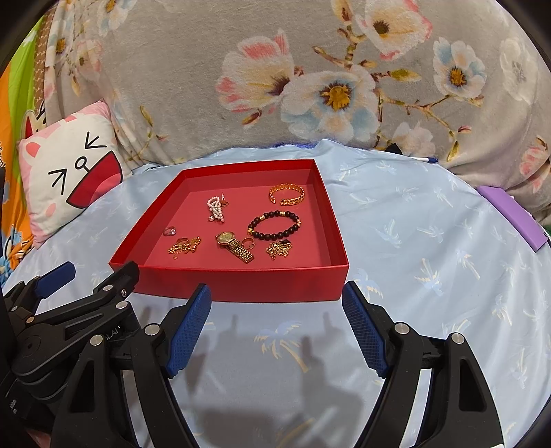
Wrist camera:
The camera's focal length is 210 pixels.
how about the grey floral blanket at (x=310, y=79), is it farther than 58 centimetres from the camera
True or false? False
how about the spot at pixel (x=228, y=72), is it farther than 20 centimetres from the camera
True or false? True
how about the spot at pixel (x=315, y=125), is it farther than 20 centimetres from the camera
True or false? True
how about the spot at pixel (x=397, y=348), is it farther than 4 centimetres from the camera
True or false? True
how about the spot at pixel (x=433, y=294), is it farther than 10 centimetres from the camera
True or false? True
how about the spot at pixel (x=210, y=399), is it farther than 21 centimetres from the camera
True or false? False
